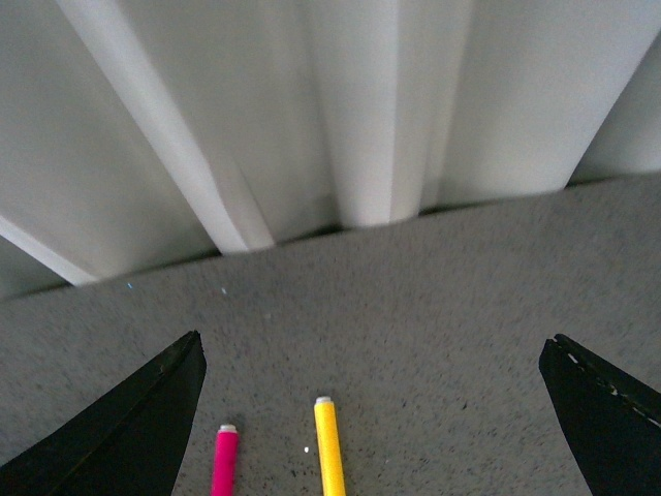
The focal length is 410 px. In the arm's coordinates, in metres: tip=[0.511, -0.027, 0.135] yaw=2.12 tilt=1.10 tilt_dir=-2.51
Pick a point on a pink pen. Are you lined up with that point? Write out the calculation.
Pink pen: at (228, 436)
Spot straight below the gripper: (388, 458)
Error right in the picture ~ -0.122 m
Error up in the picture ~ 0.015 m
Picture right, in the arm's axes = (cos(yaw), sin(yaw)) = (cos(2.12), sin(2.12)) = (-0.522, 0.853)
Picture up, in the arm's axes = (-sin(yaw), cos(yaw)) = (-0.853, -0.522)
Move = error right * picture right + error up * picture up = -0.122 * (-0.522, 0.853) + 0.015 * (-0.853, -0.522) = (0.051, -0.112) m
Target = tip + move = (0.511, -0.027) + (0.051, -0.112) = (0.562, -0.139) m
Distance to move = sqrt(0.051**2 + (-0.112)**2) = 0.123 m
Lined up (within 0.02 m)? 0.123 >= 0.02, so no
